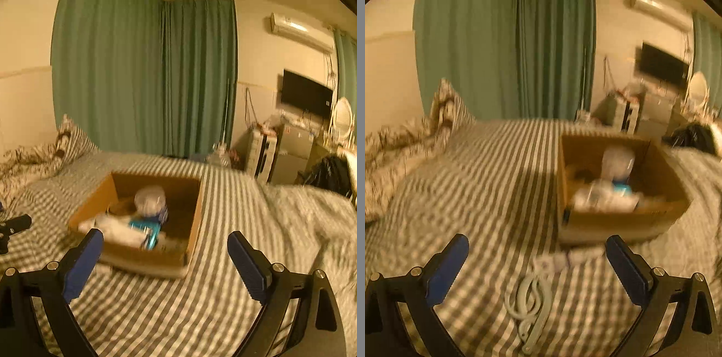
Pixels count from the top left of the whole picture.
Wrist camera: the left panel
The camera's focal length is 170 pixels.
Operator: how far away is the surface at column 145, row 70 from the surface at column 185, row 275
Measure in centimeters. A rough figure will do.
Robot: 183 centimeters
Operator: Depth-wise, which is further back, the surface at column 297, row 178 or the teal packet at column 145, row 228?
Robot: The surface at column 297, row 178
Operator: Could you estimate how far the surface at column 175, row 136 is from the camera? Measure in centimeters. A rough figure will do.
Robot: 229 centimeters
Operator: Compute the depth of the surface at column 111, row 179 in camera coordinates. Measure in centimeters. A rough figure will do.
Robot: 39 centimeters
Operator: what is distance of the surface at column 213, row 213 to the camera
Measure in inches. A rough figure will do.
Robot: 16 inches
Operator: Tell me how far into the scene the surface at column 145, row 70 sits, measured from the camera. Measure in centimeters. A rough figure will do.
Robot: 149 centimeters
